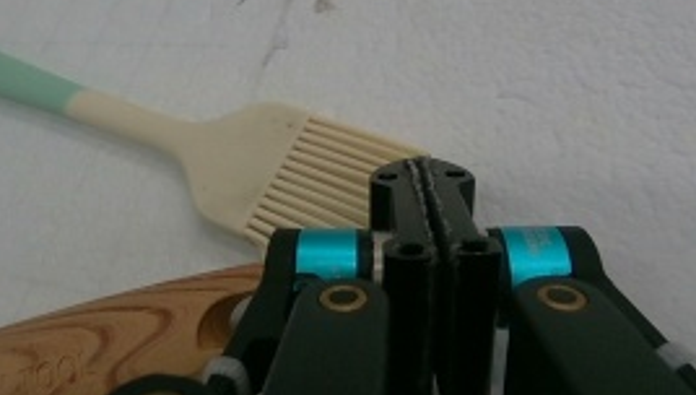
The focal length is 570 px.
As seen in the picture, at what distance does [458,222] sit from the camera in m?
0.077

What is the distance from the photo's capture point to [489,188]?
11.2 cm

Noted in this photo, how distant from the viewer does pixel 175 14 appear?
0.164 m

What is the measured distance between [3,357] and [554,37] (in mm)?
132

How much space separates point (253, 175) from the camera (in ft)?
0.400

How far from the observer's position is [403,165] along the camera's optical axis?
0.101 meters

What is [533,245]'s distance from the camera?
7.6 cm

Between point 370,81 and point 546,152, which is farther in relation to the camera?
point 370,81

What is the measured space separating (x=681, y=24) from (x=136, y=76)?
13.5cm

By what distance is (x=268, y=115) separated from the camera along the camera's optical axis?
128 millimetres

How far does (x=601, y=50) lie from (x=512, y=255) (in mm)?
66

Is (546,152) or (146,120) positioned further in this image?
(146,120)

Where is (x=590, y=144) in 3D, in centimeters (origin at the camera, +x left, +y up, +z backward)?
(-4.8, 1.1, -11.0)

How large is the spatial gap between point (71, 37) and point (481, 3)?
12.3 cm

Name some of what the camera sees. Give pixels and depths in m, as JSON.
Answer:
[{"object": "mint-handled brush", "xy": [170, 141], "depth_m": 0.136}]

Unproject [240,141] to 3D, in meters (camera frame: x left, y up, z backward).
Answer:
(0.024, 0.013, -0.128)

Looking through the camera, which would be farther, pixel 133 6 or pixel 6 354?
pixel 133 6

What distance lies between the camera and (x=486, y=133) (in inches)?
4.64
